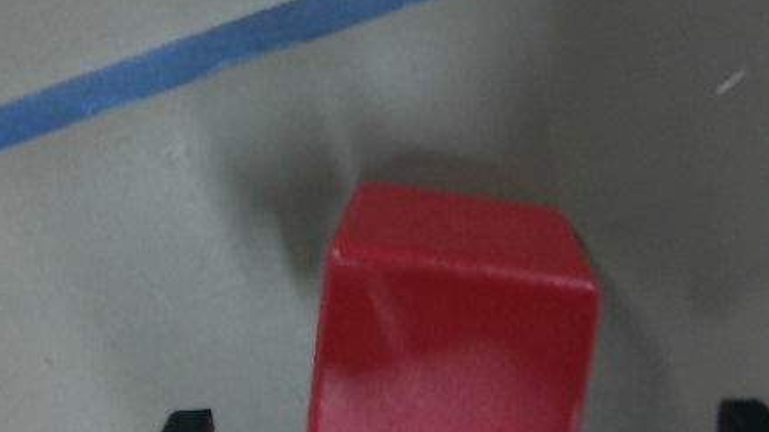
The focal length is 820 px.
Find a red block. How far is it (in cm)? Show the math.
Location: (459, 303)
Edge pixels: (320, 333), (588, 376)
Apparent span = √((588 - 320)² + (376 - 333)²) = 271 px
True span ≈ 4.8 cm
Distance from the camera = focal length × true span / apparent span = 820 × 4.8 / 271 = 14.5 cm
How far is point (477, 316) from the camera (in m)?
0.144
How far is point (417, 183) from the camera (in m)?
0.193
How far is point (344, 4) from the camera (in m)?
0.186
